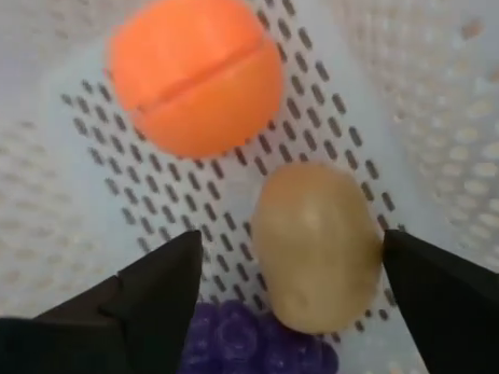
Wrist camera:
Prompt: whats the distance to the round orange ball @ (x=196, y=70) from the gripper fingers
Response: Around 0.060 metres, I'd say.

